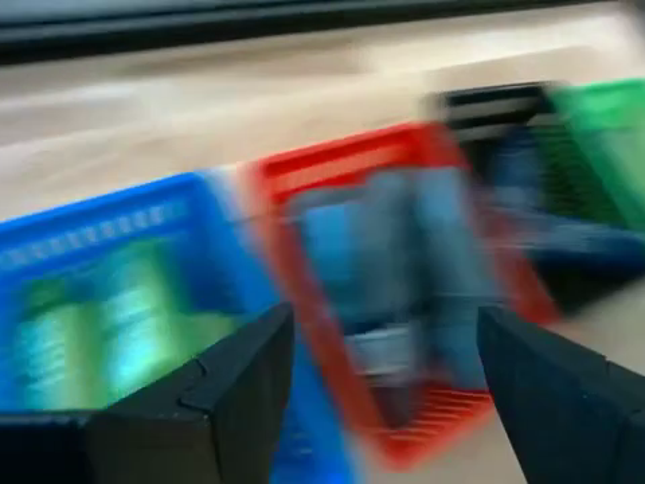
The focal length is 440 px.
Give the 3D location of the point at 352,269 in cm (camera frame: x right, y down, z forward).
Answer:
(1.6, 1.4, 21.8)

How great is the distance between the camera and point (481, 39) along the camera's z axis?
0.371 meters

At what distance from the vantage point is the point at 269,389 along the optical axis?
0.083 meters

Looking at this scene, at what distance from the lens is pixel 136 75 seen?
0.918 feet

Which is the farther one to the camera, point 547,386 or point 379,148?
point 379,148

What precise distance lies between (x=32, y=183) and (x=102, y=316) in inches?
3.62

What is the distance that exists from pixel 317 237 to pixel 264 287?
0.122 feet

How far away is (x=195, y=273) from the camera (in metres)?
0.234

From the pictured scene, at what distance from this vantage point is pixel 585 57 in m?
0.396

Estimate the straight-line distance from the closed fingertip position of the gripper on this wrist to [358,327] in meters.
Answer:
0.106

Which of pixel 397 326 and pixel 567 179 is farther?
pixel 567 179

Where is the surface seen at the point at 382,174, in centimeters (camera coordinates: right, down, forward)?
(3.4, -3.8, 24.3)

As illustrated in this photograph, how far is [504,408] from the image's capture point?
0.295ft

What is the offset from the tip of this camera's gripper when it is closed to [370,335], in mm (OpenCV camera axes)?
(7, 26, 104)

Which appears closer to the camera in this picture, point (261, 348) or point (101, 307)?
point (261, 348)

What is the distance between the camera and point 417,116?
0.319 meters

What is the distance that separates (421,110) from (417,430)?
0.741ft

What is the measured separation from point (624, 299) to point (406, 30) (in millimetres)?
265

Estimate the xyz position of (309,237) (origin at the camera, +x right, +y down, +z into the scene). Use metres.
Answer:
(-0.006, -0.002, 0.223)

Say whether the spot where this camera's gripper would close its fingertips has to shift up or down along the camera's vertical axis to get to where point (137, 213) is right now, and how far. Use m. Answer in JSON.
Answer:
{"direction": "up", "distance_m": 0.033}

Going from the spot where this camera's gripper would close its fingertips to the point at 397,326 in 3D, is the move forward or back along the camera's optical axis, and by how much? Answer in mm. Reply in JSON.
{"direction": "forward", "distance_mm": 108}

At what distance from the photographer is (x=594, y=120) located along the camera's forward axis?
0.313m

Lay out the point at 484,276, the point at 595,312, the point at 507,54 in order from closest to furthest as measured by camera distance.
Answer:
1. the point at 484,276
2. the point at 595,312
3. the point at 507,54

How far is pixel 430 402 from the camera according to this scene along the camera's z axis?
205 millimetres

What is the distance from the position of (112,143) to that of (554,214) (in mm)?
298

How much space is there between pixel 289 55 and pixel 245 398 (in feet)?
0.956

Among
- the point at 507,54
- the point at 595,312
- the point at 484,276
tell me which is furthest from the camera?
the point at 507,54
